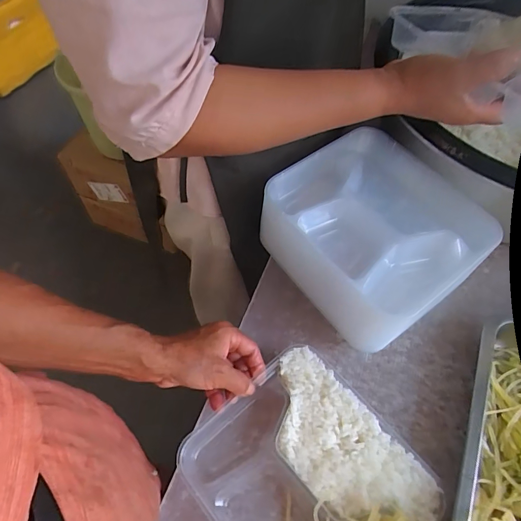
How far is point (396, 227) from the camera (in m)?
0.413
